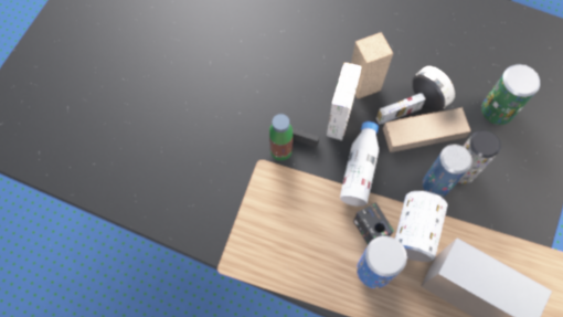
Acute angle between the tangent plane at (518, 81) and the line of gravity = 90°
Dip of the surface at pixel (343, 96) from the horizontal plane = 0°
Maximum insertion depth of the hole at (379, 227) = 29 millimetres
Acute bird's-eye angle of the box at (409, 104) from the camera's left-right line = 23°
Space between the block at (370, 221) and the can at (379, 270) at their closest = 7 millimetres
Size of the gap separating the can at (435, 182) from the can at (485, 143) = 7 millimetres
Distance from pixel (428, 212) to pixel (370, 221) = 102 millimetres
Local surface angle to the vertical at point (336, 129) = 0°
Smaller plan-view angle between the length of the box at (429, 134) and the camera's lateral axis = 12°
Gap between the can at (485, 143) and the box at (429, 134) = 42 millimetres
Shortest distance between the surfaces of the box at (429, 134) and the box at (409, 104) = 11 millimetres
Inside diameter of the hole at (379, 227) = 20 millimetres
